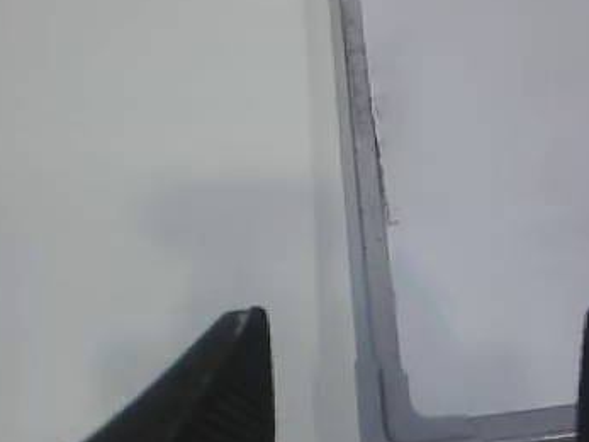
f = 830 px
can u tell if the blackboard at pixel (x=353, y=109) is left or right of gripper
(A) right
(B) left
(B) left
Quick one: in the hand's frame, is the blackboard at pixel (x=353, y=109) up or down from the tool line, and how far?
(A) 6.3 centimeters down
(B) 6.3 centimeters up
(A) 6.3 centimeters down
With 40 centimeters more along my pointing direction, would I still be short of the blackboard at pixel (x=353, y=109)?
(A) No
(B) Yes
(A) No
